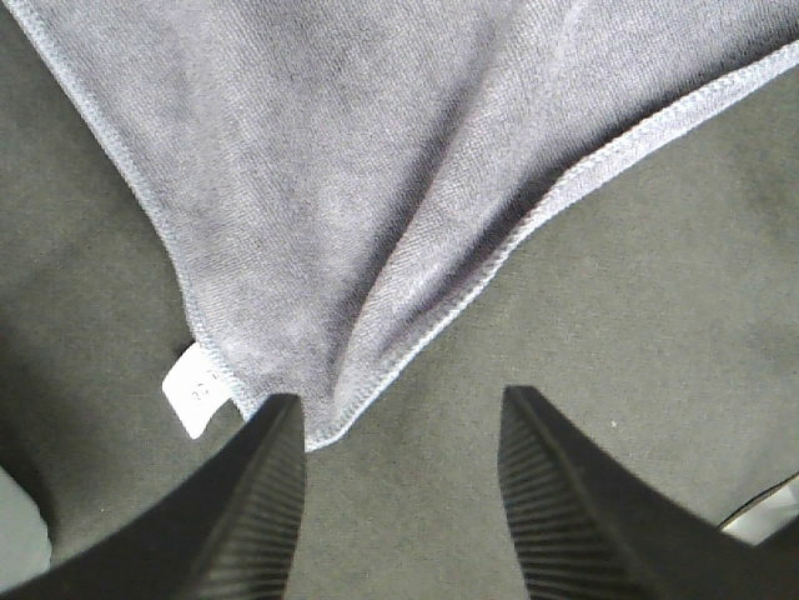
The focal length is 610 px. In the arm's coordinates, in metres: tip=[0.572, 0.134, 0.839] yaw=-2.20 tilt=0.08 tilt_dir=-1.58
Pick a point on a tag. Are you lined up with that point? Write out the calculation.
Tag: pixel (194, 391)
Spot straight below the gripper: (373, 269)
Error right in the picture ~ -0.063 m
Error up in the picture ~ -0.042 m
Picture right, in the arm's axes = (cos(yaw), sin(yaw)) = (cos(-2.20), sin(-2.20)) = (-0.589, -0.808)
Picture up, in the arm's axes = (-sin(yaw), cos(yaw)) = (0.808, -0.589)
Move = error right * picture right + error up * picture up = -0.063 * (-0.589, -0.808) + (-0.042) * (0.808, -0.589) = (0.003, 0.076) m
Goal = tip + move = (0.572, 0.134) + (0.003, 0.076) = (0.575, 0.210) m
Length of the move = sqrt(0.003**2 + 0.076**2) = 0.076 m
Lined up (within 0.02 m)? 0.076 >= 0.02, so no
